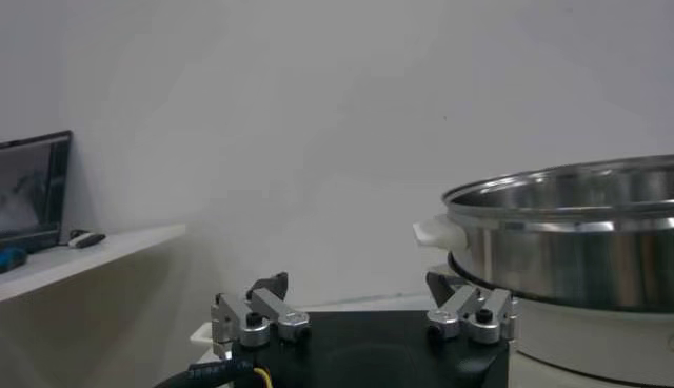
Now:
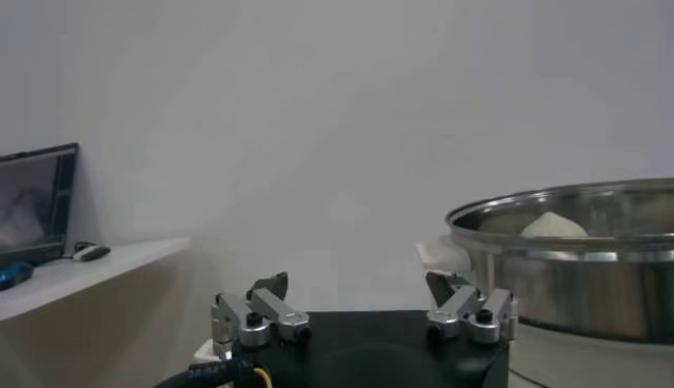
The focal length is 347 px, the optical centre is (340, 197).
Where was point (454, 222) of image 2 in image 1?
[451, 201]
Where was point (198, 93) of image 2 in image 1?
[192, 78]
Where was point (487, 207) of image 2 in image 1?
[484, 187]
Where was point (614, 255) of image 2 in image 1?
[611, 225]
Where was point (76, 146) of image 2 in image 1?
[69, 133]
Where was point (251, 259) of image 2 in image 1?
[248, 246]
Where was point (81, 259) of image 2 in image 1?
[76, 246]
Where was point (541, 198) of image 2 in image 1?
[539, 179]
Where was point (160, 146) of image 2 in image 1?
[155, 132]
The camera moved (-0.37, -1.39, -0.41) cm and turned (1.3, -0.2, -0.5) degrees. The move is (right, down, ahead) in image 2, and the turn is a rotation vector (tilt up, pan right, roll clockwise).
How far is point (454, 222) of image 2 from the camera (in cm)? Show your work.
Same point in image 1: (451, 201)
Lens distortion: small
Without the rotation = (451, 201) rotated by (-1.3, 0.2, 0.5) degrees = (452, 210)
Parallax in y = 210 - 222 = -12 px
Pixels from centre = 210 - 197 = 13 px
Depth = (focal length × move down - pixels from centre × move ahead) / parallax = (347 × (-1.39) - 13 × (-0.41)) / (-12) = (-482.33 - (-5.33)) / (-12) = -477 / (-12) = 39.8 cm
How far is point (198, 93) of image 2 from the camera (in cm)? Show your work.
Same point in image 1: (192, 78)
Lens distortion: small
Without the rotation = (192, 78) rotated by (-1.3, 0.2, 0.5) degrees = (196, 86)
Parallax in y = 86 - 93 = -7 px, too small to triangulate
Depth ≈ 69.1 cm
